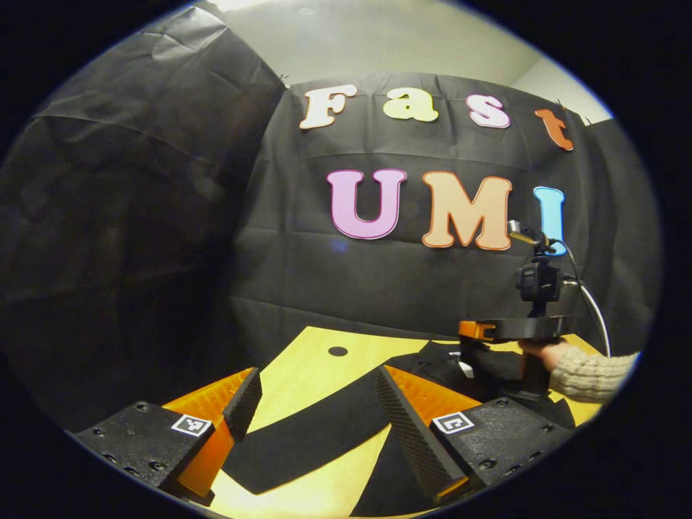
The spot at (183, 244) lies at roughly 54 centimeters from the camera.
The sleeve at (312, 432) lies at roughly 26 centimeters from the camera.
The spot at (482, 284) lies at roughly 73 centimeters from the camera.
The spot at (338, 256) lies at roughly 88 centimeters from the camera.
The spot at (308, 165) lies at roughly 90 centimeters from the camera.
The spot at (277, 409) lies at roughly 31 centimeters from the camera.
